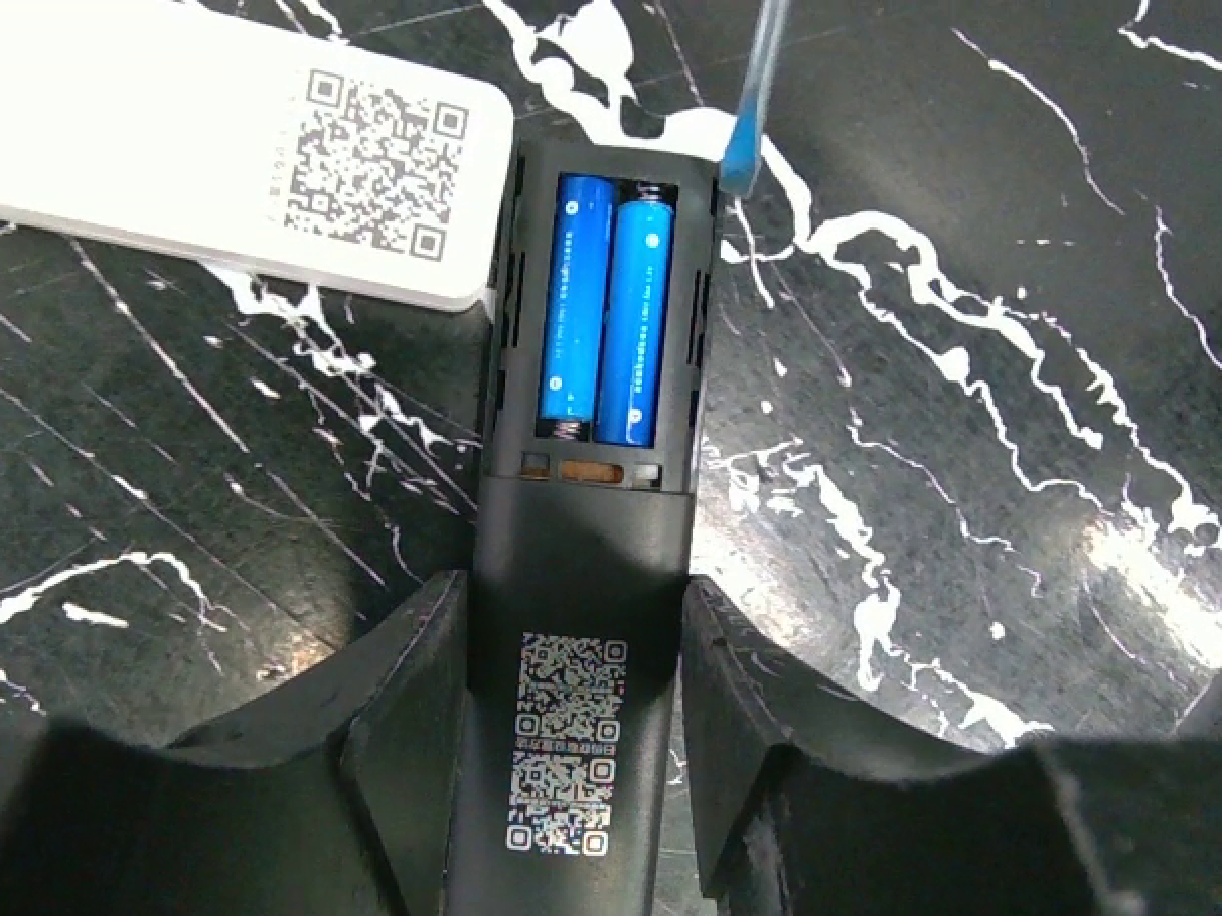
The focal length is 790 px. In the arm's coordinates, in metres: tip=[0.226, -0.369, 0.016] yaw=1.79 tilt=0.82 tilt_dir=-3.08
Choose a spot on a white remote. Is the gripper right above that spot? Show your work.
White remote: at (160, 125)
Going straight down, the gripper lands at: (570, 592)
Gap right in the picture ≈ -0.067 m
Gap up in the picture ≈ 0.075 m
Picture right, in the arm's axes = (cos(yaw), sin(yaw)) = (cos(1.79), sin(1.79)) = (-0.217, 0.976)
Picture up, in the arm's axes = (-sin(yaw), cos(yaw)) = (-0.976, -0.217)
Move = gap right * picture right + gap up * picture up = -0.067 * (-0.217, 0.976) + 0.075 * (-0.976, -0.217) = (-0.059, -0.082) m
Goal = tip + move = (0.226, -0.369) + (-0.059, -0.082) = (0.167, -0.451) m
Distance to move = sqrt((-0.059)^2 + (-0.082)^2) = 0.101 m
Lined up (within 0.02 m)? 0.101 >= 0.02, so no
